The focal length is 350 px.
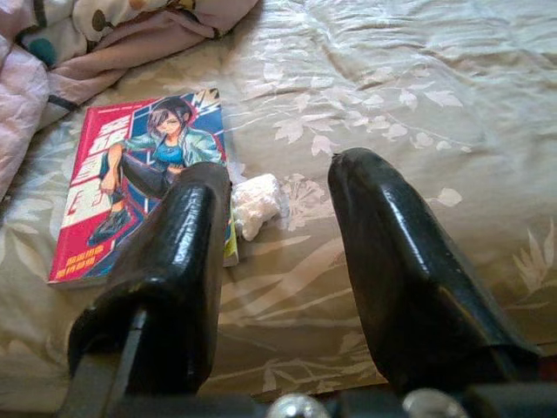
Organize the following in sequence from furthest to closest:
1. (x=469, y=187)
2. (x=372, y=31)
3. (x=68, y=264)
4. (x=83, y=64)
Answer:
(x=372, y=31) → (x=83, y=64) → (x=469, y=187) → (x=68, y=264)

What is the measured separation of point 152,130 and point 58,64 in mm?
135

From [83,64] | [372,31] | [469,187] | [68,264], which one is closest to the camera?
[68,264]

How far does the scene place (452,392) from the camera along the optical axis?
6.7 cm

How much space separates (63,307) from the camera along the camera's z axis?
266 mm

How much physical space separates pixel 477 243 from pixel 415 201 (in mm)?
270

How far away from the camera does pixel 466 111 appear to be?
1.245 ft

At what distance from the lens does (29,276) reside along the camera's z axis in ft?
0.886

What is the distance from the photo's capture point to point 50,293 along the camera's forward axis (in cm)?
26.8

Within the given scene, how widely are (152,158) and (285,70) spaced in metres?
0.202

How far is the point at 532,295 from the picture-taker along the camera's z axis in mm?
306

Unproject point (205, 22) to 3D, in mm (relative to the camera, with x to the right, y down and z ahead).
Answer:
(-89, -233, 437)

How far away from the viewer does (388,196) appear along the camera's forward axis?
7.0cm

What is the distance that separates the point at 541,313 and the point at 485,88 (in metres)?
0.250

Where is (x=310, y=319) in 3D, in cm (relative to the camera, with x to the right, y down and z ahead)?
(2.7, 9.2, 28.8)

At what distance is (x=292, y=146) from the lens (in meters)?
0.344

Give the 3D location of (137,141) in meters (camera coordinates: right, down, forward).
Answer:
(-0.133, -0.063, 0.331)

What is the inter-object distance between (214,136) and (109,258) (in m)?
0.143

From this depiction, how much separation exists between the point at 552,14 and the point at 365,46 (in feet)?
0.977

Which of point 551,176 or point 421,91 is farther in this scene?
point 421,91

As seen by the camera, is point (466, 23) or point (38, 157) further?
point (466, 23)

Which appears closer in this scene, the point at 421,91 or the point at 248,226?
the point at 248,226

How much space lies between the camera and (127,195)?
29.5cm
